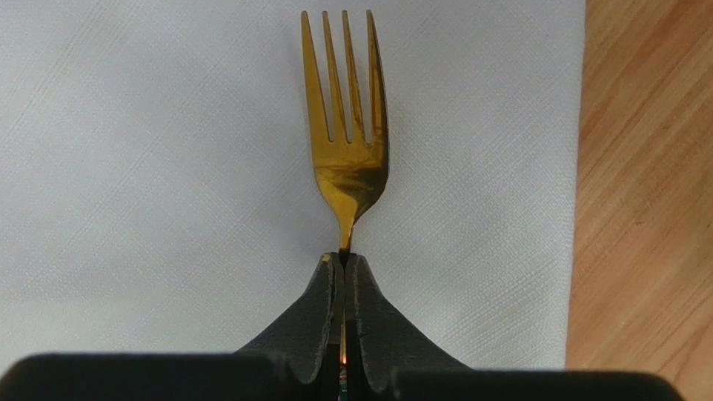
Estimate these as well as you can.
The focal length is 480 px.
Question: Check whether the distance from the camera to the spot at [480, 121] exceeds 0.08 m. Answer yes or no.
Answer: Yes

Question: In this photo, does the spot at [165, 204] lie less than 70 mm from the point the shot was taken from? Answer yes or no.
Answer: No

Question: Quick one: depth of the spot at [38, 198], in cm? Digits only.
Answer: 15.8

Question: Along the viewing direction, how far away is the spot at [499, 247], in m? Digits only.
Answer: 0.153

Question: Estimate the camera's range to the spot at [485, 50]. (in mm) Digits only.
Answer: 140

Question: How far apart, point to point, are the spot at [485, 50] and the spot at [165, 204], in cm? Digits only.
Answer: 11.0

